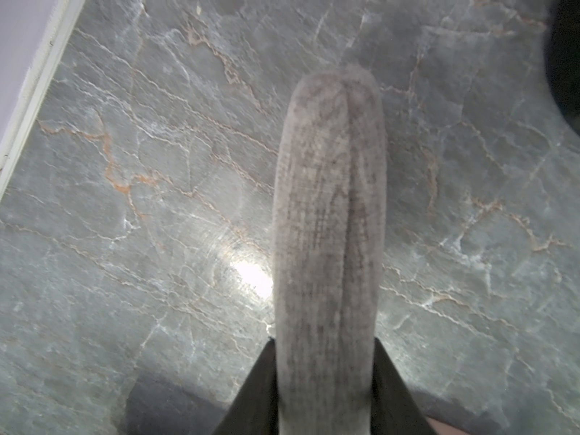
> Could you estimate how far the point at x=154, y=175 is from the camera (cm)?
13.9 centimetres
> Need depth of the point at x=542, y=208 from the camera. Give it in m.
0.100 metres
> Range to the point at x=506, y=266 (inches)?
4.3 inches
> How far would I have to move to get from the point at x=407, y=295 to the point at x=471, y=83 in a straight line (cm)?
9.7 centimetres
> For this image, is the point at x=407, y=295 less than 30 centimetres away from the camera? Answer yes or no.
yes
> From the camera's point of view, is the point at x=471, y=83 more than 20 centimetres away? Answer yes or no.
no
